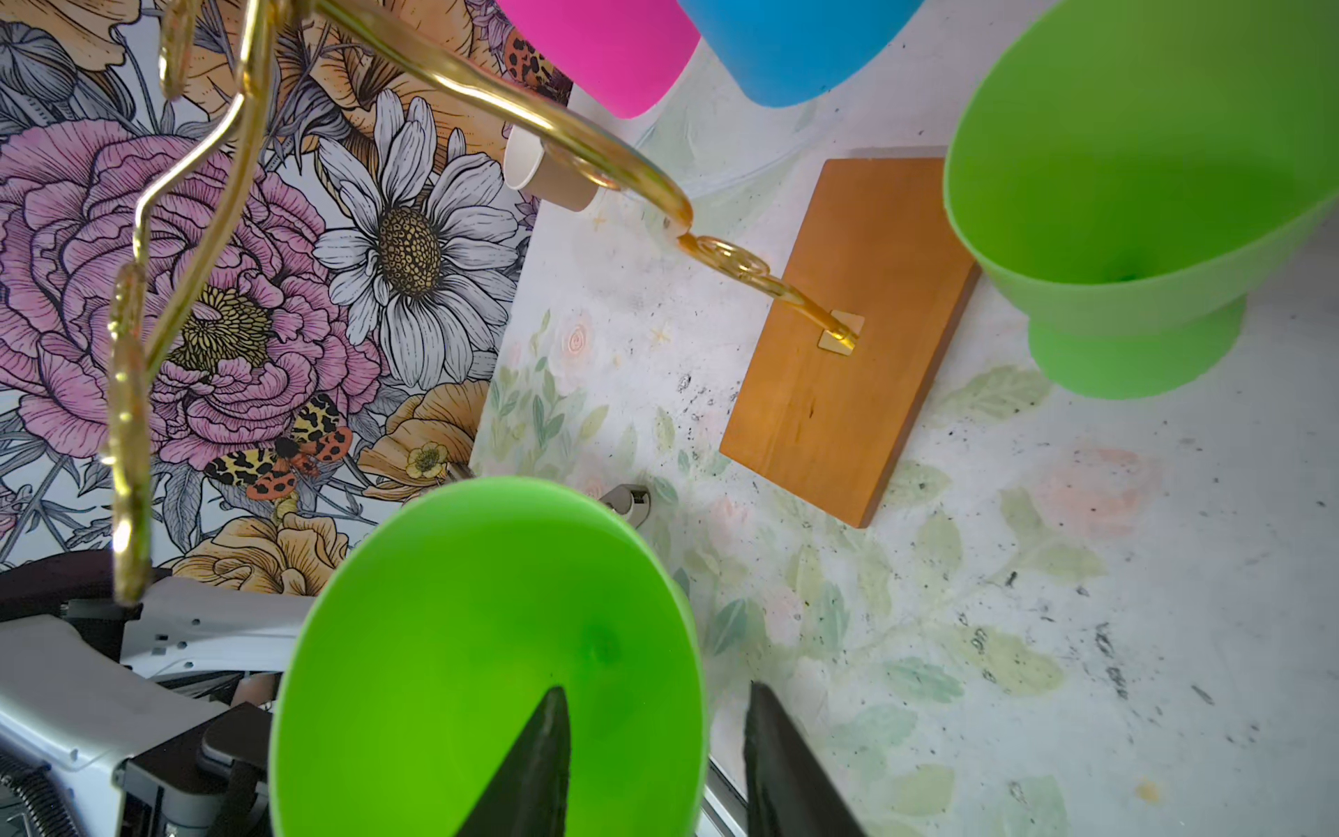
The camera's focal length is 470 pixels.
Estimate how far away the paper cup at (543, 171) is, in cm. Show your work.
True span ≈ 11.0 cm
Endpoints: (505, 152), (593, 197)
Apparent span = √((593 − 505)² + (197 − 152)²) = 99 px
Depth = focal length × true span / apparent span = 470 × 11.0 / 99 = 52.2 cm
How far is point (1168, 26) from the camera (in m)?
0.131
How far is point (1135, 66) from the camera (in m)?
0.142
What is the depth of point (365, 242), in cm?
59.2
